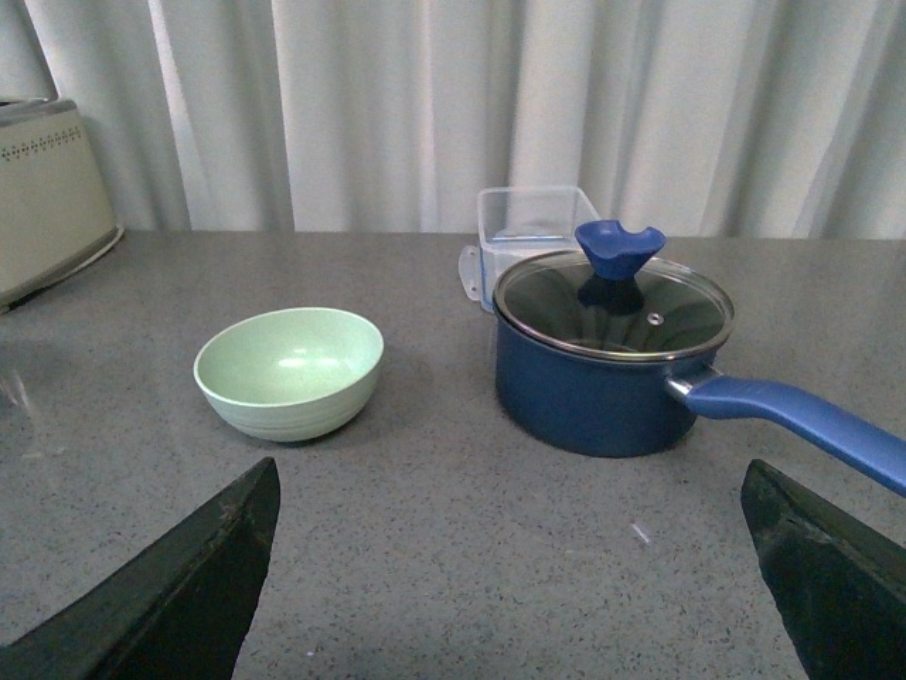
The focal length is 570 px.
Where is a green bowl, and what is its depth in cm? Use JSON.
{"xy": [288, 374], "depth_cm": 46.2}
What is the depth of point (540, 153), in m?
0.71
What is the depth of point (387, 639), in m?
0.28
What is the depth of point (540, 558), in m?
0.32
